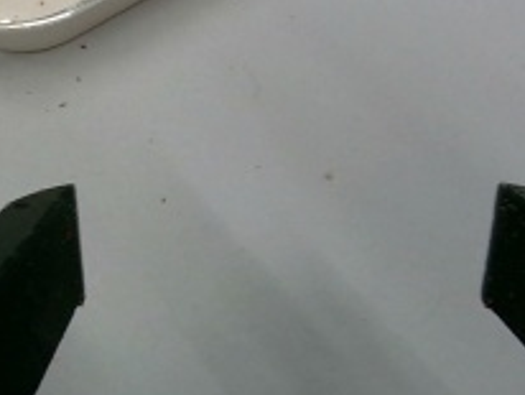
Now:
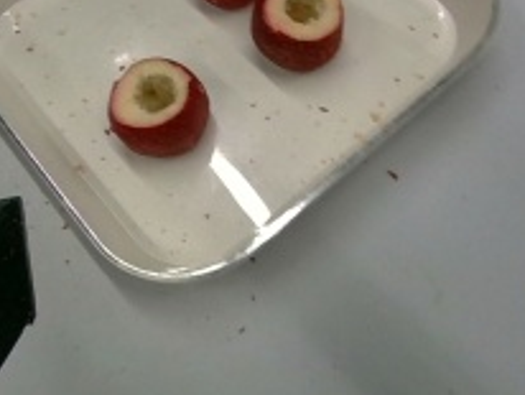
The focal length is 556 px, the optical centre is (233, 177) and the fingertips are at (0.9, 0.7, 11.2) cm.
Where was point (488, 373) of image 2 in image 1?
[294, 154]
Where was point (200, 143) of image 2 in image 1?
out of view
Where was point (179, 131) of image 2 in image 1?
out of view
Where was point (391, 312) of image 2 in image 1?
[211, 98]
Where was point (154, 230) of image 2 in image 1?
out of view
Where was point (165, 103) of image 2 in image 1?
out of view
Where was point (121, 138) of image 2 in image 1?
out of view
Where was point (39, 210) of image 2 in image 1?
out of view
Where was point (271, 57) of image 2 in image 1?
out of view
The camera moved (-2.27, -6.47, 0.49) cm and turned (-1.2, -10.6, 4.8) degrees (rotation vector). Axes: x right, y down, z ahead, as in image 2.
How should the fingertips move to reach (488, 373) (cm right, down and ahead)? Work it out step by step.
Match in image 1: (294, 154)
Lens distortion: small
With the camera's turn undone = (294, 154) rotated by (1.2, 10.6, -4.8) degrees = (399, 132)
Disparity in y = 132 − 373 = -241 px
Pixels from centre = 132 − 177 = -45 px
Depth = (focal length × move down − pixels from centre × move ahead) / disparity = (556 × (-6.47) − (-45) × 0.49) / (-241) = (-3597.32 − (-22.05)) / (-241) = -3575.27 / (-241) = 14.8 cm
Right of the camera = (x − centre x) × depth / focal length = (488 − 233) × 14.8 / 556 = 6.8 cm
Down from the camera = (y − centre y) × depth / focal length = (373 − 177) × 14.8 / 556 = 5.2 cm
Offset = (right, down, depth) − fingertips = (6.8, 5.2, 14.8) − (0.9, 0.7, 11.2) = (5.9, 4.5, 3.6) cm
Is that point where the fingertips would close? no
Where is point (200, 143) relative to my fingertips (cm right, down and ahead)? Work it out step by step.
Match in image 1: out of view, so can't triangulate
Estimated depth ≈ 18.1 cm
Right of the camera = (x − centre x) × depth / focal length = (200 − 233) × 18.1 / 556 = -1.1 cm
Down from the camera = (y − centre y) × depth / focal length = (143 − 177) × 18.1 / 556 = -1.1 cm
Offset = (right, down, depth) − fingertips = (-1.1, -1.1, 18.1) − (0.9, 0.7, 11.2) = (-2.0, -1.8, 6.9) cm
Is that point where the fingertips would close? no
